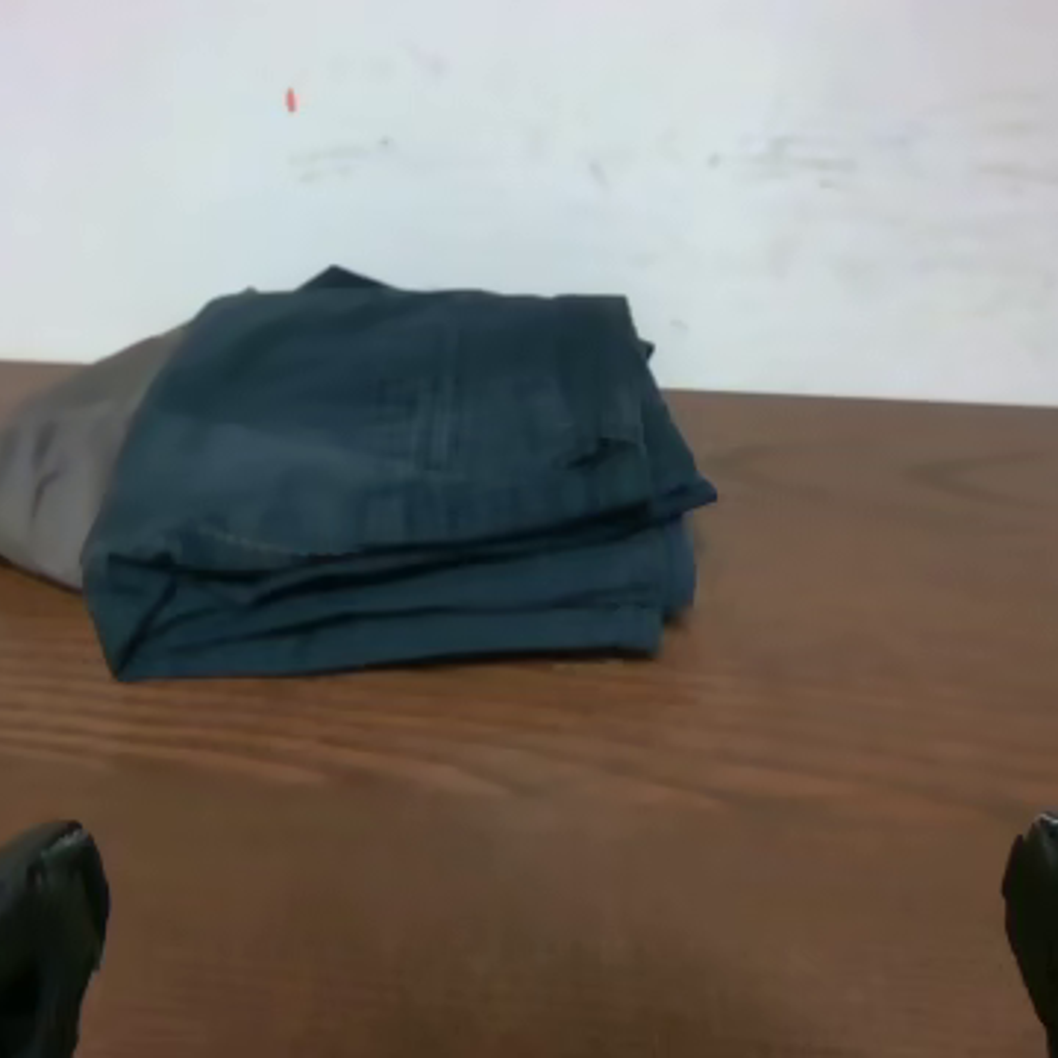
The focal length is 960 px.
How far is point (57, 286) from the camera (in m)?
0.597
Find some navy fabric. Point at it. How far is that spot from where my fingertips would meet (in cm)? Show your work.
Where the fingertips would meet: at (550, 869), depth ~ 9.5 cm
Navy fabric: at (407, 489), depth ~ 38.3 cm
Ahead = object depth - fingertip depth = 38.3 - 9.5 = 28.8 cm
Right of the fingertips ~ -6.0 cm
Down from the fingertips ~ -5.1 cm
Distance = sqrt(ahead**2 + right**2 + down**2) = sqrt(28.8**2 + (-6.0)**2 + (-5.1)**2) = 29.9 cm
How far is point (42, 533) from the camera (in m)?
0.393
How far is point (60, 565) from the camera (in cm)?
39.0
